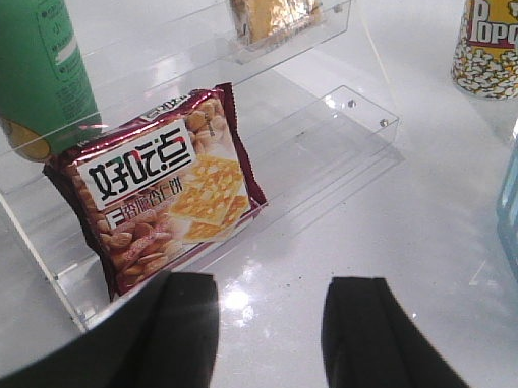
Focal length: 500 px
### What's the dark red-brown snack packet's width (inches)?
~5.3 in

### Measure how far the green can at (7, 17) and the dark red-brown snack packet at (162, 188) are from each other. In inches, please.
~5.6 in

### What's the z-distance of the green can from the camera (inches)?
~11.1 in

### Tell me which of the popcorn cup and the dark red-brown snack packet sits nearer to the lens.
the dark red-brown snack packet

